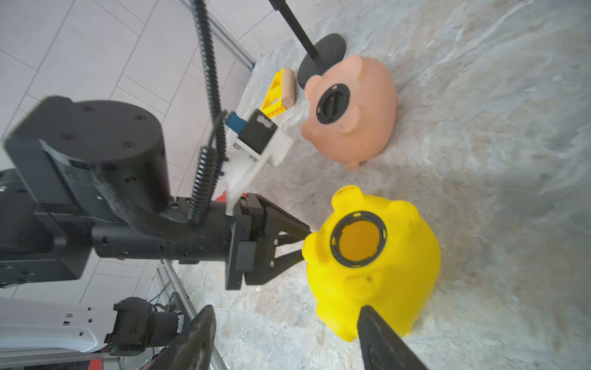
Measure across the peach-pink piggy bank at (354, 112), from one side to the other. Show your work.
True span ≈ 10.1 cm
Edges: (310, 105), (395, 119)
Apparent span = √((395 - 310)² + (119 - 105)²) = 86 px
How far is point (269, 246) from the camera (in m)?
0.191
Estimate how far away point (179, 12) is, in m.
0.666
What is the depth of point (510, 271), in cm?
16.8
